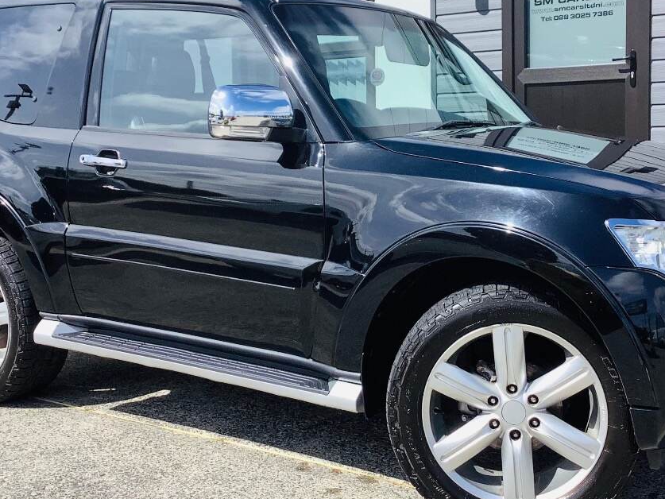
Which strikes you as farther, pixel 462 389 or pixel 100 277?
pixel 100 277

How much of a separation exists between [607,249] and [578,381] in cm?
42

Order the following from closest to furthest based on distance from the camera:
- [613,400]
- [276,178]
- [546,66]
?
[613,400] → [276,178] → [546,66]

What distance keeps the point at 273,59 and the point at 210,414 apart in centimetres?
167

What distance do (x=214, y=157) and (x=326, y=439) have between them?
1.26 meters

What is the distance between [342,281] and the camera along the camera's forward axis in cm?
341

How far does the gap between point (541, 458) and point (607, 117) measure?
4185 mm

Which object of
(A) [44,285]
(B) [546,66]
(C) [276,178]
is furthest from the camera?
(B) [546,66]

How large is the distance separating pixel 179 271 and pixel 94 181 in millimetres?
568

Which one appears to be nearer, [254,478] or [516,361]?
[516,361]

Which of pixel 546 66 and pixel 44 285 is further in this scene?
pixel 546 66

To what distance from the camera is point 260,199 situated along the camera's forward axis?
3.61 metres

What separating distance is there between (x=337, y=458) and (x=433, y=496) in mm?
745

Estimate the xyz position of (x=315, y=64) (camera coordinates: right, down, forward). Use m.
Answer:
(-0.07, -0.69, 3.73)

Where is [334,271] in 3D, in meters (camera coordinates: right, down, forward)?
(0.01, 0.07, 3.43)

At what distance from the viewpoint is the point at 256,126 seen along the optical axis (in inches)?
138

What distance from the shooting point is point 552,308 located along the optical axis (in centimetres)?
304

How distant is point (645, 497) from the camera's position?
11.4ft

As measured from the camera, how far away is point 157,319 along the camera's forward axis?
157 inches

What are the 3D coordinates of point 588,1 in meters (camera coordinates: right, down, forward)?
(1.81, -1.76, 6.96)

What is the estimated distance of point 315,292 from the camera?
348cm

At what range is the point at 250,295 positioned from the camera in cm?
366

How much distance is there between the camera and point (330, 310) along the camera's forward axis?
11.3 feet
